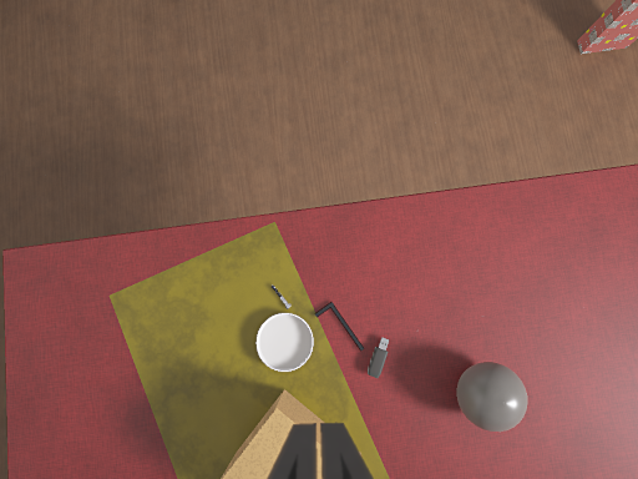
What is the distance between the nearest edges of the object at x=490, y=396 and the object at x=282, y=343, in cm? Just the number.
15
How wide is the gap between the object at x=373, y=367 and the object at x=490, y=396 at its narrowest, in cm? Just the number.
8
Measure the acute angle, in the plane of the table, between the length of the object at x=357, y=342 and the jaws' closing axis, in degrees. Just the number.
56
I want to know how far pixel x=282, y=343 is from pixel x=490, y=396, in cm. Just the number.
22
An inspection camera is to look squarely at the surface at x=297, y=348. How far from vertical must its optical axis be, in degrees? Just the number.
0
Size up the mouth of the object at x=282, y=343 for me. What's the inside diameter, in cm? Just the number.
6
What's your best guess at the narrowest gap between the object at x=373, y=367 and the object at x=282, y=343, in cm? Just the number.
6
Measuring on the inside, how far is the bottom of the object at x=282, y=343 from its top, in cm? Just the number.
1
